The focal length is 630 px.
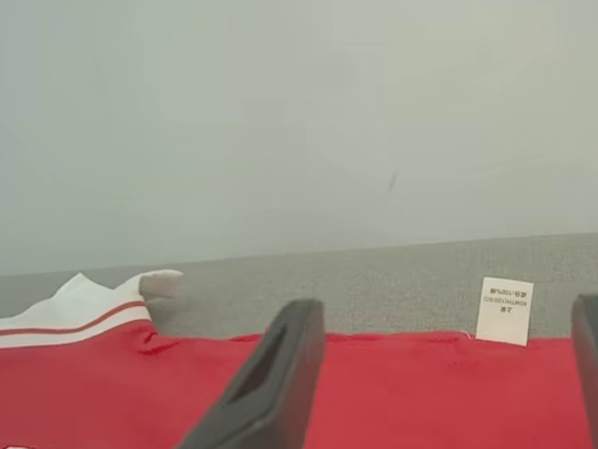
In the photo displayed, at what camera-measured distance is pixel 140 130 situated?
70.4 cm

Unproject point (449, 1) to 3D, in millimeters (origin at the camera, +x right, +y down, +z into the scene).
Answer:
(134, -200, 570)

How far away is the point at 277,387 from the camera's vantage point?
91mm

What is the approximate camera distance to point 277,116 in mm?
656

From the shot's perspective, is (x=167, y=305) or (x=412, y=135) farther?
(x=412, y=135)

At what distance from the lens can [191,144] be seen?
69.3 cm

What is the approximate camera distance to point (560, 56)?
551mm

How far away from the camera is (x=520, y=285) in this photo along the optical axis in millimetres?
299

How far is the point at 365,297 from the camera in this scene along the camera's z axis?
40.2 centimetres

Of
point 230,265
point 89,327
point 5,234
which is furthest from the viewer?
point 5,234

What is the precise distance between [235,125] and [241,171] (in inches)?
1.81

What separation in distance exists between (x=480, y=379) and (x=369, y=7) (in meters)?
0.41

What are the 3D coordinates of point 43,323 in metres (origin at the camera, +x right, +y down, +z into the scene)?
(-0.147, 0.060, 0.417)

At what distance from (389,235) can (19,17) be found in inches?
15.94

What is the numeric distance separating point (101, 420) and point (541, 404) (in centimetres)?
20.9

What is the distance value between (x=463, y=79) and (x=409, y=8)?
0.08 meters

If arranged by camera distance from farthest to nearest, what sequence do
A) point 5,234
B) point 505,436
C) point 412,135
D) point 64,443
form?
point 5,234 > point 412,135 > point 64,443 > point 505,436

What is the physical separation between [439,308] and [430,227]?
28.5 cm

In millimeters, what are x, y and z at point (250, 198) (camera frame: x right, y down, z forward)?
(-46, -26, 694)

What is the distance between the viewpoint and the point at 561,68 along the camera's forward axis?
55.4 centimetres

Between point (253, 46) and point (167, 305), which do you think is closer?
point (167, 305)

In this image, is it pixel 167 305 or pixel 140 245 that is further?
pixel 140 245

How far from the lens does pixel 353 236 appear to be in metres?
0.67
